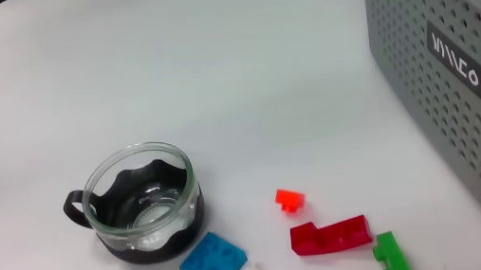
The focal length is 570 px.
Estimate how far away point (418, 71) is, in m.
0.375
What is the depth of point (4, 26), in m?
0.662
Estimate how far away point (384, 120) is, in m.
0.434
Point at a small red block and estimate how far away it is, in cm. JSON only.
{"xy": [290, 200], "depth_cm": 38.6}
